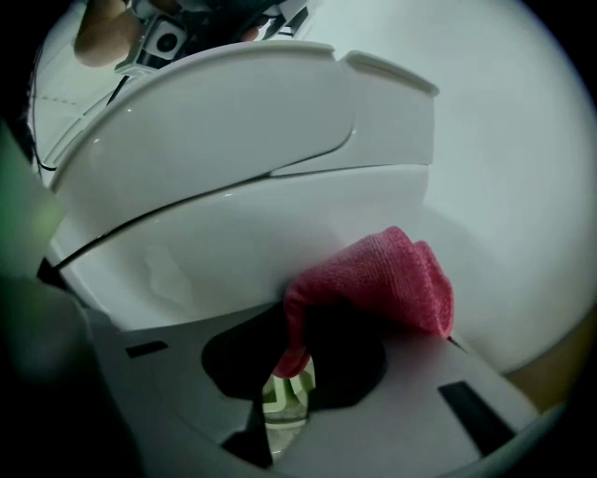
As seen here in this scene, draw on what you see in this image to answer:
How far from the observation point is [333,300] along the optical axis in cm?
8.9

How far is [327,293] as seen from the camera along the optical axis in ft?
0.293

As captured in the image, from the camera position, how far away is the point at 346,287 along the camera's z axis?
0.086 metres

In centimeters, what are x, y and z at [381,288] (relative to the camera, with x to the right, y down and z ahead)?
(5.2, 3.3, 8.0)

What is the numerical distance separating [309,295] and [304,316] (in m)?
0.016

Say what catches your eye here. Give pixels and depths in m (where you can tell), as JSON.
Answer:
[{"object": "white toilet", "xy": [233, 150]}, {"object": "pink cloth", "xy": [383, 281], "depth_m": 0.080}]

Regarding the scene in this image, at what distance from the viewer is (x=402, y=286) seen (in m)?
0.077

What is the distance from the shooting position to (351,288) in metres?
0.085

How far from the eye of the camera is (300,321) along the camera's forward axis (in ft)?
0.306

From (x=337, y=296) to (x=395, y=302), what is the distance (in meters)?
0.039

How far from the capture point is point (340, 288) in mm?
87

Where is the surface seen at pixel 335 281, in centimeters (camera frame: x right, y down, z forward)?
(2.3, 3.0, 8.9)

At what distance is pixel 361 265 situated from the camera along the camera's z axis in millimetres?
89

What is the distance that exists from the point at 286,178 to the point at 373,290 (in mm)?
84
